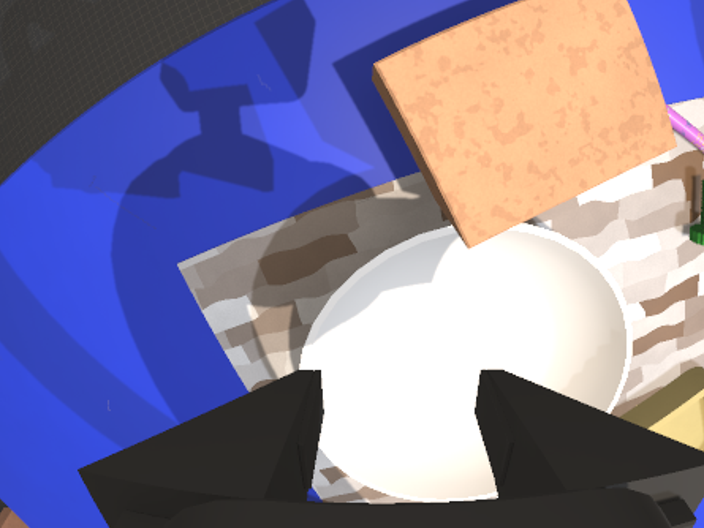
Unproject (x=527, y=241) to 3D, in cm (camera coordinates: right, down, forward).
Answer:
(6.8, -1.0, 15.6)

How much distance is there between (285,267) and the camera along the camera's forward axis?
0.639ft

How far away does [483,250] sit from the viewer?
0.562 feet

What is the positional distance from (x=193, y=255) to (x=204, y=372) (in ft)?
0.22

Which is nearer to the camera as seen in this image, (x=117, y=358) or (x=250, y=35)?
(x=250, y=35)

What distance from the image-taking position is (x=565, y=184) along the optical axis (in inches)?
4.33

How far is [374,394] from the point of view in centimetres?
20.8

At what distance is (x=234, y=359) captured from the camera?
0.21 meters

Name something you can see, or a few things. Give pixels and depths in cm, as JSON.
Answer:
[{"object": "box", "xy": [527, 105], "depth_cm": 10.3}, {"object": "bowl", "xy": [439, 345], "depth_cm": 20.2}, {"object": "pen", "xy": [698, 139], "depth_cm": 15.4}]

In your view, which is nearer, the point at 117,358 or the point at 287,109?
the point at 287,109

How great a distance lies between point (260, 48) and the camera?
161 mm

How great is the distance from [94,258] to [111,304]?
0.03 m

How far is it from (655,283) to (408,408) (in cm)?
15.2

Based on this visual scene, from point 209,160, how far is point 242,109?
0.03 m

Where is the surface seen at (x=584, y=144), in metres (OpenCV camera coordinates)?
(0.065, -0.035, 0.105)

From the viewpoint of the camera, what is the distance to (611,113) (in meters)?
0.10

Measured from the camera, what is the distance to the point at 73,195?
185 mm
